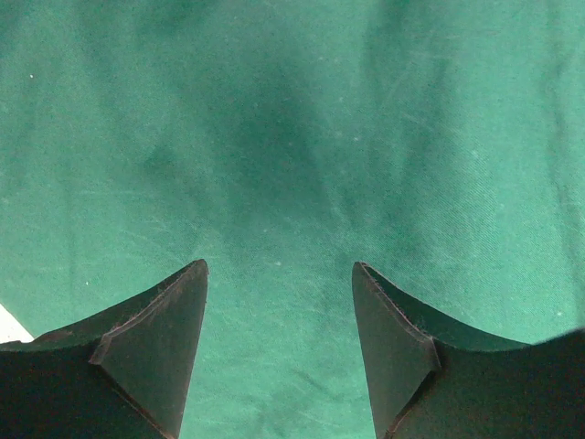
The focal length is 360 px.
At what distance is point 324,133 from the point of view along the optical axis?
155 millimetres

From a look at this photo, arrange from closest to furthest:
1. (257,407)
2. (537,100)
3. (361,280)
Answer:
(361,280) → (537,100) → (257,407)

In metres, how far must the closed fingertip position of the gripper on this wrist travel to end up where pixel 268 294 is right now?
0.043

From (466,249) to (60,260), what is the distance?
204 millimetres

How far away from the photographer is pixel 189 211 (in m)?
0.169

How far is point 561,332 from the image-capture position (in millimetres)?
195

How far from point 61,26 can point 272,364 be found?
18.8 cm

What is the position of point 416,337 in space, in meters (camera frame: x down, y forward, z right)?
(0.023, 0.073, 0.025)

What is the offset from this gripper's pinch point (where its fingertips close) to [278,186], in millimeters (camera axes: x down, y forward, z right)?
(-36, 15, -1)

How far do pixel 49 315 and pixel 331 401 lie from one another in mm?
167

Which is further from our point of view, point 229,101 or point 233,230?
point 233,230

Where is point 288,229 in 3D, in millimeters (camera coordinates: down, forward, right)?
(2, 172, -3)

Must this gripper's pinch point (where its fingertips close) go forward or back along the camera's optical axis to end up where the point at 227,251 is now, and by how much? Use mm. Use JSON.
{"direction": "forward", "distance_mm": 28}

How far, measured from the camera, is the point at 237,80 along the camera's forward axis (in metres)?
0.147

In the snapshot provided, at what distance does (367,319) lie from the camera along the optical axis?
11.8 cm

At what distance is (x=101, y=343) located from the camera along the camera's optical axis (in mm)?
70

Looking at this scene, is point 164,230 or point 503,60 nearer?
point 503,60

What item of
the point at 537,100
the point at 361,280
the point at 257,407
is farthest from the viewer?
the point at 257,407

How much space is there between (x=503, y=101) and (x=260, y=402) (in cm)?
20.4

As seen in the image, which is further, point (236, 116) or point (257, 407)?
point (257, 407)

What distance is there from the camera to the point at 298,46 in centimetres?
14.2

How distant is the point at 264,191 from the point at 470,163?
9.4 centimetres

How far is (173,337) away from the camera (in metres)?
0.107

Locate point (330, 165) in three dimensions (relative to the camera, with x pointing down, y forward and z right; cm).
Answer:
(-2.6, 16.1, 1.6)

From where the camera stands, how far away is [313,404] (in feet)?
0.711

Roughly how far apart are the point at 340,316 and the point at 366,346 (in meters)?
0.073

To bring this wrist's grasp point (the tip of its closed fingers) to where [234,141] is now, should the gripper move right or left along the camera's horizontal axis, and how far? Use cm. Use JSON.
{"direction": "left", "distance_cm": 2.0}
